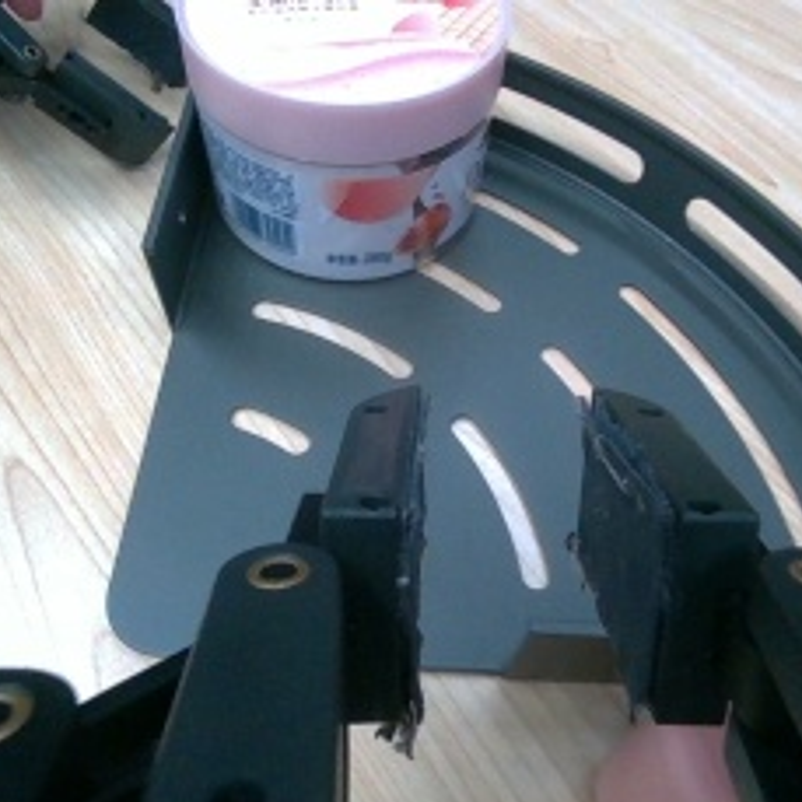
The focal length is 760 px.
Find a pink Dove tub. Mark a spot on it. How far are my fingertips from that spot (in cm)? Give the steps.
Where the fingertips would meet: pixel (489, 463), depth: about 11.2 cm
Pink Dove tub: pixel (344, 85), depth: about 19.9 cm
Ahead = object depth - fingertip depth = 19.9 - 11.2 = 8.7 cm
Right of the fingertips: about -3.1 cm
Down from the fingertips: about -9.4 cm
Distance = sqrt(ahead^2 + right^2 + down^2) = sqrt(8.7^2 + (-3.1)^2 + (-9.4)^2) = 13.2 cm
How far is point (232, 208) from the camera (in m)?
0.242
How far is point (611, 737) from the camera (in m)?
0.188
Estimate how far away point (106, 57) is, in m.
0.309
